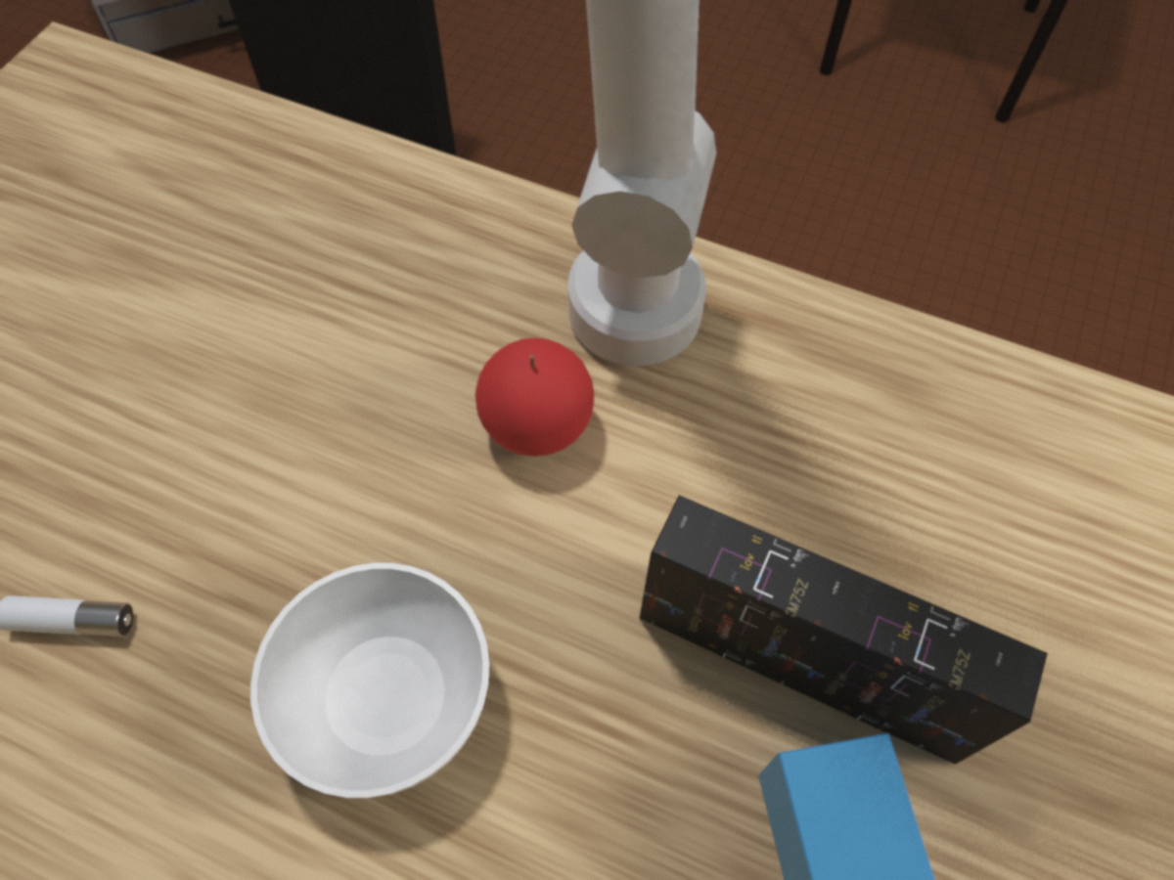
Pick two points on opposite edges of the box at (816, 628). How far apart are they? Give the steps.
Physical size: about 17.7 cm
Endpoints: (650, 556), (1030, 721)
Size in the image = sqrt((1030 - 650)^2 + (721 - 556)^2) = 414 px
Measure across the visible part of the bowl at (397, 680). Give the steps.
Physical size: about 11.4 cm
Endpoints: (251, 680), (487, 680)
Size in the image = 487 - 251 = 236 px
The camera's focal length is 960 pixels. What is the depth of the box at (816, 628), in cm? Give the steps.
Depth = focal length * physical size / size in the image = 960 * 17.7 / 414 = 41.0 cm
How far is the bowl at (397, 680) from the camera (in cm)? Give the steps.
Depth = focal length * physical size / size in the image = 960 * 11.4 / 236 = 46.4 cm
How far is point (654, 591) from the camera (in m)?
0.484
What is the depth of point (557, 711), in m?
0.504
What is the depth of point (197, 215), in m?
0.668
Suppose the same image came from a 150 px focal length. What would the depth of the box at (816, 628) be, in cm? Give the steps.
Depth = focal length * physical size / size in the image = 150 * 17.7 / 414 = 6.4 cm
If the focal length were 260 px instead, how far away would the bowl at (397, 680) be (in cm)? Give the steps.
Depth = focal length * physical size / size in the image = 260 * 11.4 / 236 = 12.6 cm
